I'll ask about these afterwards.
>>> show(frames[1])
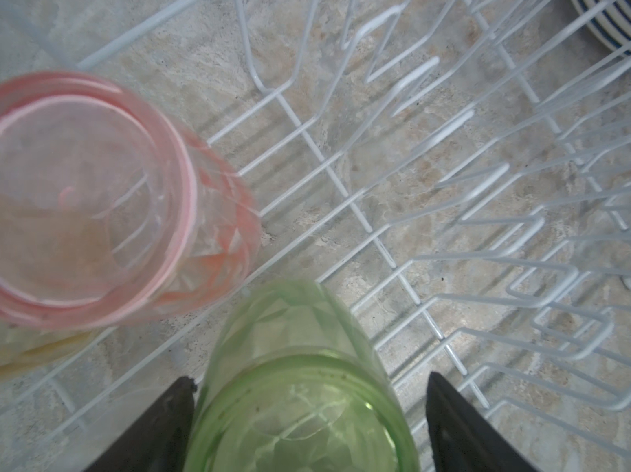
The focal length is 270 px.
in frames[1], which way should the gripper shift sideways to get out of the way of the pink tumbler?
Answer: right
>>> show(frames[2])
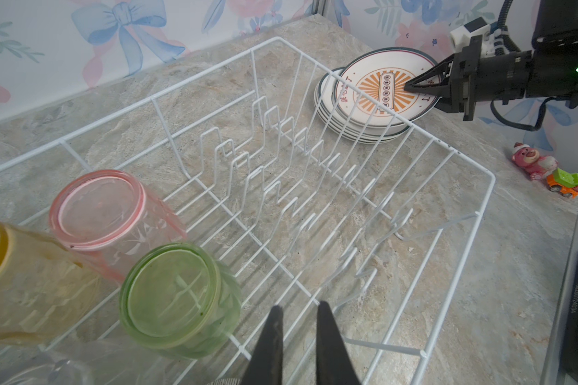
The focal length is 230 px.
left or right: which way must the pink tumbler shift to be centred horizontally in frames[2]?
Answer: right
